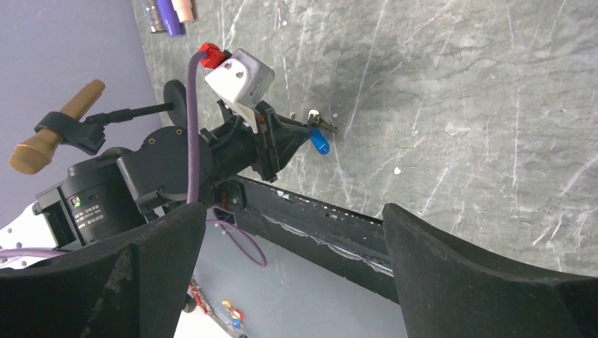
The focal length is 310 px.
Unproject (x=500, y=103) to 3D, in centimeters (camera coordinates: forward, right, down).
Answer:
(26.7, 17.2, -5.6)

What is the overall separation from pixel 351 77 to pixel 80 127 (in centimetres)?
49.6

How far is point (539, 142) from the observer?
25.6 cm

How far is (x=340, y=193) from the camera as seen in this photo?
1.428 ft

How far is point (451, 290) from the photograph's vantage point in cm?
7.8

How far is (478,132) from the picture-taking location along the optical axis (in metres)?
0.287

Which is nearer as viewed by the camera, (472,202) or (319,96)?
(472,202)

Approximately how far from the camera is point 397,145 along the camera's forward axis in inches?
13.78

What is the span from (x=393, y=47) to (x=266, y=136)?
16.3 cm

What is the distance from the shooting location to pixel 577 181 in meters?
0.246

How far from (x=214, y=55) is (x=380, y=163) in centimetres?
22.2

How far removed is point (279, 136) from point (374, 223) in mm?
171

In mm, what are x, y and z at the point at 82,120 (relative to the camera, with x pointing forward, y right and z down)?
(716, -526, -111)

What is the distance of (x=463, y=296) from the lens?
72 mm

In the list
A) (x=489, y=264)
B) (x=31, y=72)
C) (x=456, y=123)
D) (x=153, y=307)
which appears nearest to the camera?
(x=489, y=264)

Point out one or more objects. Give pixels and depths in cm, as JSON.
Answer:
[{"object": "blue tag", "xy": [319, 143], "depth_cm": 42.9}]

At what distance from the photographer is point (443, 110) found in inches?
11.94

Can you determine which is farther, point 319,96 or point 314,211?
point 314,211
